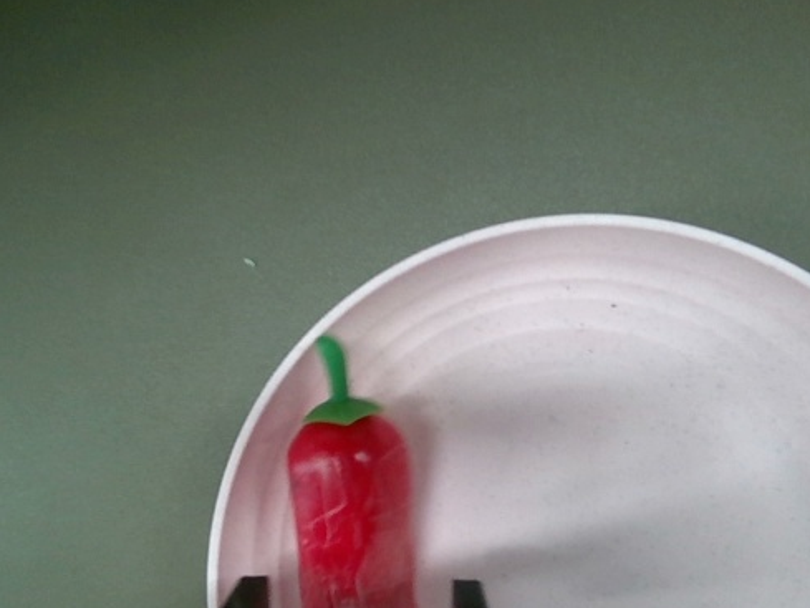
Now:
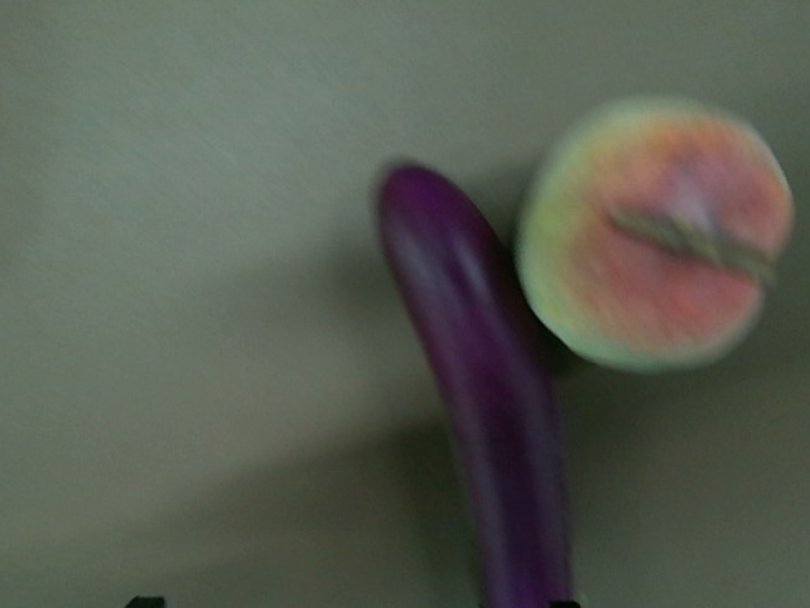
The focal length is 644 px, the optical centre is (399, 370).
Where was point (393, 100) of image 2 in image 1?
out of view
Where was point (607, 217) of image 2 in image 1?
out of view
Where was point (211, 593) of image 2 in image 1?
out of view
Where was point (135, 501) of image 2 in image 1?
out of view
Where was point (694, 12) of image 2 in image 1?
out of view
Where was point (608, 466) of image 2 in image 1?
out of view
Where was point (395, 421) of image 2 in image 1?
out of view
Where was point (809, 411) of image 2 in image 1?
out of view
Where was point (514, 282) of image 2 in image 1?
out of view
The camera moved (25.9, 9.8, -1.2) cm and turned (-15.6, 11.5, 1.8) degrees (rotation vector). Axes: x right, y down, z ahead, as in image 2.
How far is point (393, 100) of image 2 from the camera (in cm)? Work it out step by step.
In image 1: out of view, so can't triangulate
Depth ≈ 22.1 cm
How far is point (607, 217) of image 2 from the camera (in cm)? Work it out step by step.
In image 1: out of view, so can't triangulate
Depth ≈ 19.0 cm
